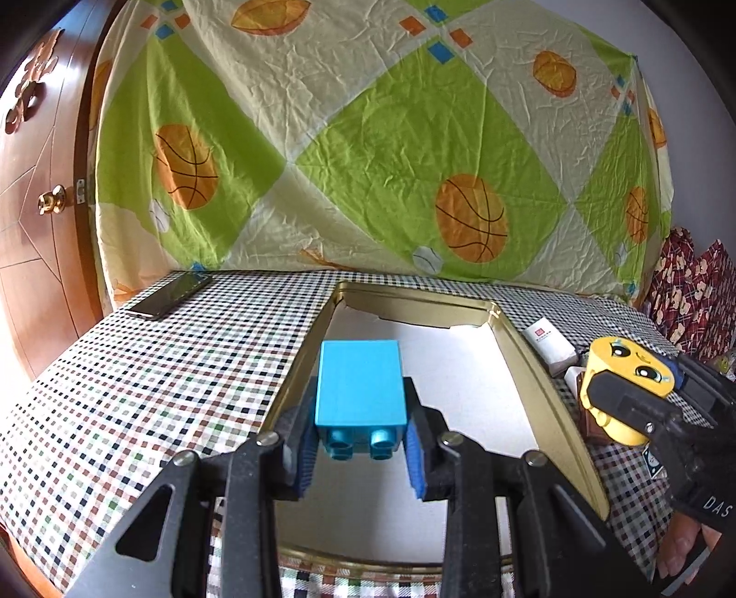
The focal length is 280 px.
Prompt: Quick one: depth of the checked tablecloth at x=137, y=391, in cm?
Response: 19.4 centimeters.

Prompt: Estimate how far from the lens the blue block is. (Unit: cm)
Response: 9.8 centimeters.

Prompt: Hey, how wide's the blue block, in cm?
Response: 3.1 centimeters.

